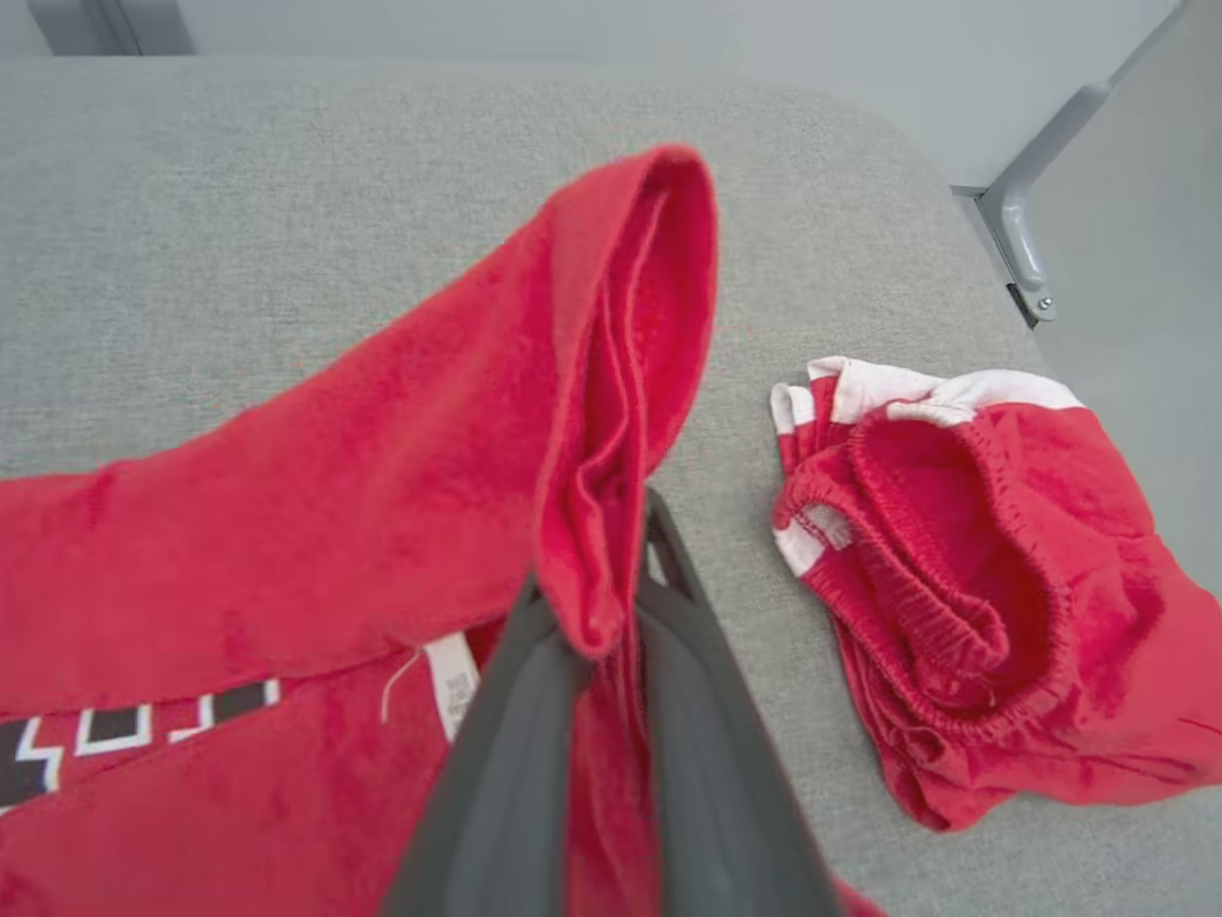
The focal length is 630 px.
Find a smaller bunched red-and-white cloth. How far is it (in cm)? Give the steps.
Location: (993, 585)
Opposite edges: (905, 371), (1102, 804)
Span in the image = √((1102 - 905)² + (804 - 371)²) = 476 px
Physical span ≈ 15.7 cm
Distance from the camera = focal length × physical span / span in the image = 630 × 15.7 / 476 = 20.8 cm
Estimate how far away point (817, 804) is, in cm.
19.2
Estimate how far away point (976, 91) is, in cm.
67.0
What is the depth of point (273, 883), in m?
0.143
